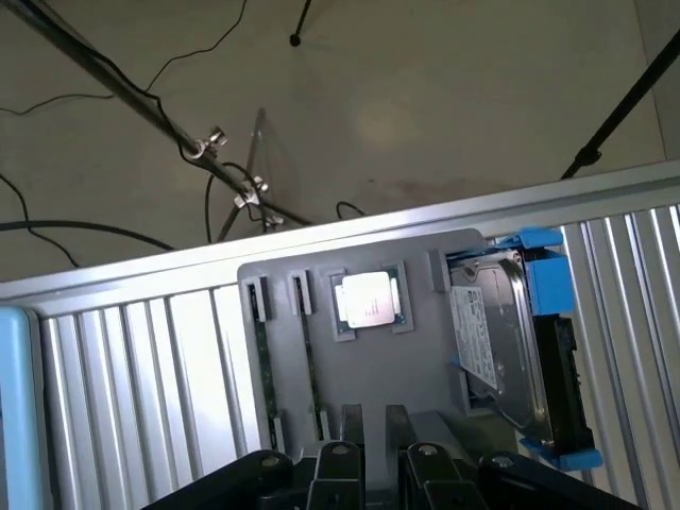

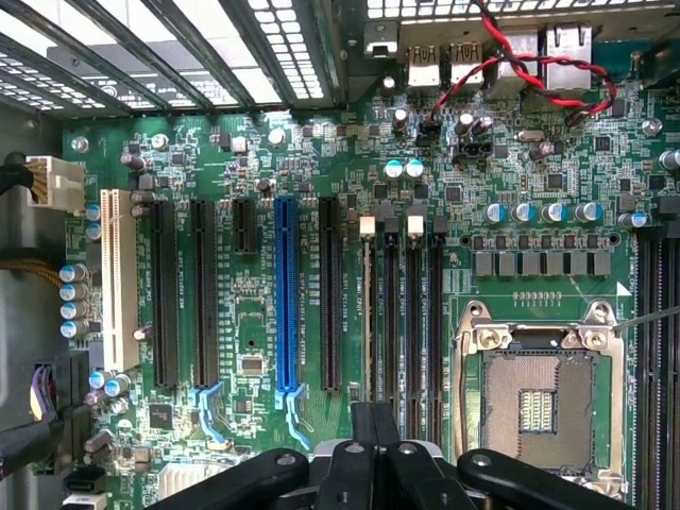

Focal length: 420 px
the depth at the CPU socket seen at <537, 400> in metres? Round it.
0.19
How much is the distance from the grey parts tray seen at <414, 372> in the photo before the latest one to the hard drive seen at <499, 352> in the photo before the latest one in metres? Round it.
0.12
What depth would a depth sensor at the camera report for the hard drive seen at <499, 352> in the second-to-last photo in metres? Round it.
0.23
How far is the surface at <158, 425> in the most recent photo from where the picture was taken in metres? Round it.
0.21
